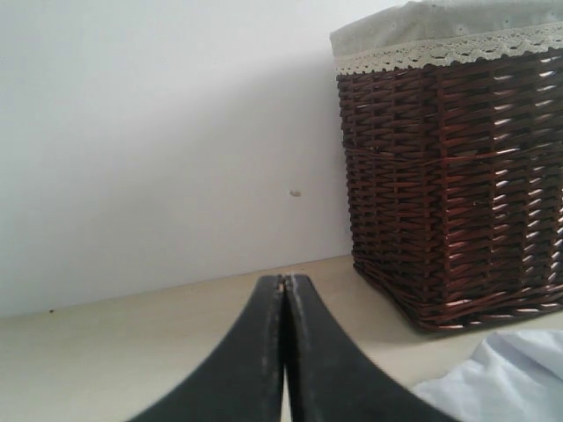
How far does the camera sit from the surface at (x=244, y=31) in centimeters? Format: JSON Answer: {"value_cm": 63.1}
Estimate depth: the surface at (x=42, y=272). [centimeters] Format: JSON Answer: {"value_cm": 65.8}
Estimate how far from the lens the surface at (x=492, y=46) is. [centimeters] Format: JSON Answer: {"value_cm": 41.1}
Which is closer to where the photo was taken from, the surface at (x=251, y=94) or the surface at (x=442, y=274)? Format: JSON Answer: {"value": "surface at (x=442, y=274)"}
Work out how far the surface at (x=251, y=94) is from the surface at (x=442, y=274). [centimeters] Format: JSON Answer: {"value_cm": 37.0}
